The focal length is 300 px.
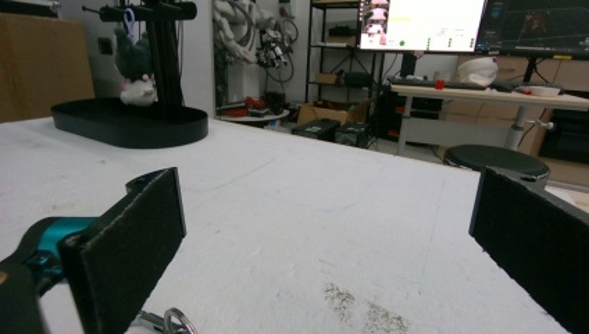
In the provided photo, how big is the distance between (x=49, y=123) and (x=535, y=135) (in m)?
2.52

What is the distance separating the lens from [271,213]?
0.872ft

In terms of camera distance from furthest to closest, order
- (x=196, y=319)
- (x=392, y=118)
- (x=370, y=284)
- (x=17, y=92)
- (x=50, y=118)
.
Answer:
(x=392, y=118)
(x=17, y=92)
(x=50, y=118)
(x=370, y=284)
(x=196, y=319)

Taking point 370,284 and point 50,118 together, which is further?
point 50,118

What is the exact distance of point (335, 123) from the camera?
189.9 cm

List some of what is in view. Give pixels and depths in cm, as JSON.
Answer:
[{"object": "toy", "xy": [135, 77], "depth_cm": 51.6}, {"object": "tray", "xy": [131, 128], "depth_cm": 40.3}]

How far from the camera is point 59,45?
160.7cm

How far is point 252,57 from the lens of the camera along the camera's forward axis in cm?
294.8

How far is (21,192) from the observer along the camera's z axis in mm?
281

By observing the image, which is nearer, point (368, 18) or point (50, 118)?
point (50, 118)

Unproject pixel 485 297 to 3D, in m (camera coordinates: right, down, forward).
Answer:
(0.117, 0.080, 0.183)

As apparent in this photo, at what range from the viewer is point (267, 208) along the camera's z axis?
0.27 metres

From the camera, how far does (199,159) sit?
384 millimetres

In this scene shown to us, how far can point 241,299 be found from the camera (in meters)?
0.17

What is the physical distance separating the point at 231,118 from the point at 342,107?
108.0 cm

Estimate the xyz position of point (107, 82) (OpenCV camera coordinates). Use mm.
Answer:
(-1336, -596, 2142)

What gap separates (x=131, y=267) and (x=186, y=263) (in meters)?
0.15

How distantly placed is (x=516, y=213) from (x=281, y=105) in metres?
3.32
